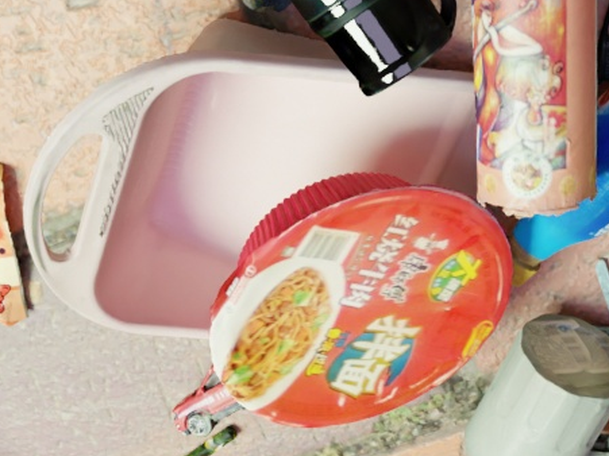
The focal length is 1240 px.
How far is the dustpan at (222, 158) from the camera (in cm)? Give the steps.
Edges: (50, 292), (467, 75)
Actual size ≈ 28.7 cm
Apparent size = √((467 - 50)² + (292 - 75)²) = 470 px
Depth = focal length × actual size / apparent size = 1240 × 28.7 / 470 = 75.7 cm
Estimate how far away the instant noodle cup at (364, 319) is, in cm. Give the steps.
Edges: (213, 304), (507, 302)
Actual size ≈ 18.1 cm
Apparent size = √((507 - 213)² + (304 - 302)²) = 294 px
Depth = focal length × actual size / apparent size = 1240 × 18.1 / 294 = 76.3 cm
